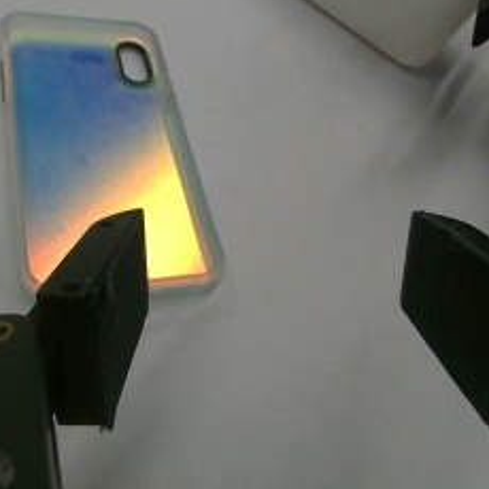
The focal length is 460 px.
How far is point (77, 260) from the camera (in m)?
0.081
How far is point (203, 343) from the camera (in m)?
0.169
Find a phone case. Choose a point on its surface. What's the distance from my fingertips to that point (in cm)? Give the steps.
Where the fingertips would meet: at (270, 246), depth ≈ 11.2 cm
Phone case: at (98, 145), depth ≈ 20.1 cm
Forward = object depth - fingertip depth = 20.1 - 11.2 = 8.9 cm
Right of the fingertips ≈ -6.7 cm
Down from the fingertips ≈ -4.2 cm
Distance = sqrt(forward^2 + right^2 + down^2) = sqrt(8.9^2 + (-6.7)^2 + (-4.2)^2) = 11.9 cm
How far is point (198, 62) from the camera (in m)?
0.253
